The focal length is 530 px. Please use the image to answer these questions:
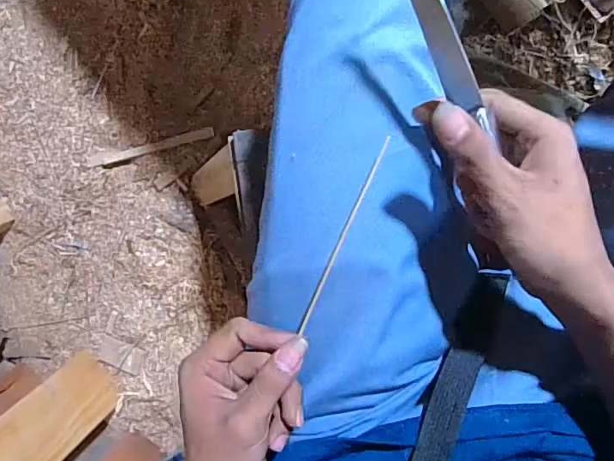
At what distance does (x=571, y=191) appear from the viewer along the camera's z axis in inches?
10.07

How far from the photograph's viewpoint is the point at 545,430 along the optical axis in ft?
1.04

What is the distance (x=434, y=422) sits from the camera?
1.045ft

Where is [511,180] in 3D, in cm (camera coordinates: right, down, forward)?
(10.5, -2.5, 25.5)

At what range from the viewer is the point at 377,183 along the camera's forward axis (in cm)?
31.2

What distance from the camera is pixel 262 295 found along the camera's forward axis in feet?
1.18

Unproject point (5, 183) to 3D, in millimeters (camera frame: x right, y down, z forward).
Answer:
(-609, -84, 931)

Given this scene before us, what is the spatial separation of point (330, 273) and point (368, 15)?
0.523 feet

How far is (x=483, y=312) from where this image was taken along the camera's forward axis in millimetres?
373

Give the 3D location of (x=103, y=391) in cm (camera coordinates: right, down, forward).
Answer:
(-39.0, 30.9, 92.0)

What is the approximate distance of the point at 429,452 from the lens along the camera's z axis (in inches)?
12.15

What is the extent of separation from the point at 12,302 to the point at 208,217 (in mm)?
503

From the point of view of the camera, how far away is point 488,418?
0.31 meters

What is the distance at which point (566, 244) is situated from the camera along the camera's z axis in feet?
0.83
